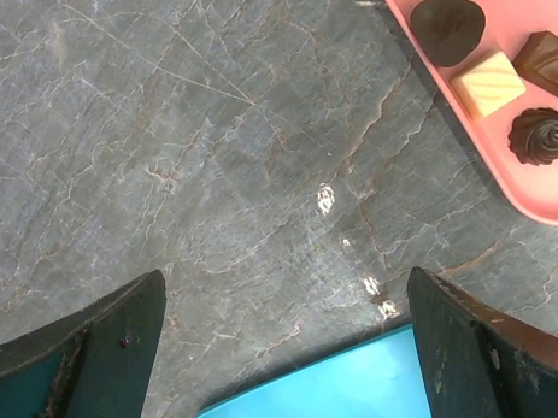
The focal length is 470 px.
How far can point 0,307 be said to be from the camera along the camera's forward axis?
1.075ft

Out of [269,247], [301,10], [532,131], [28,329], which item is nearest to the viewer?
[532,131]

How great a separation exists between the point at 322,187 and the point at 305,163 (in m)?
0.017

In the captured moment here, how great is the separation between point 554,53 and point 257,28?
0.488 ft

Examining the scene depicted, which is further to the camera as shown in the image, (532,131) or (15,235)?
(15,235)

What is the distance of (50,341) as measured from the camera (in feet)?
0.293

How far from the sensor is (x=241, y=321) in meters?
0.292

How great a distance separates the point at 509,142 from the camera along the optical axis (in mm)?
238

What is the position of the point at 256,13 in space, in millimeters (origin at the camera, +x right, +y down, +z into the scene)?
(-12, -106, 258)

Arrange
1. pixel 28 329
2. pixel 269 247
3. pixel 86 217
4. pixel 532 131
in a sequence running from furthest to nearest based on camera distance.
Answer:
pixel 28 329 → pixel 86 217 → pixel 269 247 → pixel 532 131

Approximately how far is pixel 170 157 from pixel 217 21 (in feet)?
0.267

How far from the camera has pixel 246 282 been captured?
28.6cm

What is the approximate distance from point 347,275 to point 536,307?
10.5 cm

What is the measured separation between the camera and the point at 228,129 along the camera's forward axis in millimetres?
272

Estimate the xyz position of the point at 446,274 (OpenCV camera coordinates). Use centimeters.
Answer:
(9.4, 3.6, 26.1)

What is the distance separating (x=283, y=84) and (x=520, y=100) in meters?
0.122

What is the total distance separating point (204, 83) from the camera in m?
0.271

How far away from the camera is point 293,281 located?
28.0 centimetres

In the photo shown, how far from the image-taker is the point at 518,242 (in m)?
0.250

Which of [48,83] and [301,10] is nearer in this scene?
[301,10]

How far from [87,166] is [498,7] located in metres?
0.246

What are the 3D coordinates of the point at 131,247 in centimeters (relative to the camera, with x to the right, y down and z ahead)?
(-9.2, 2.4, 29.8)
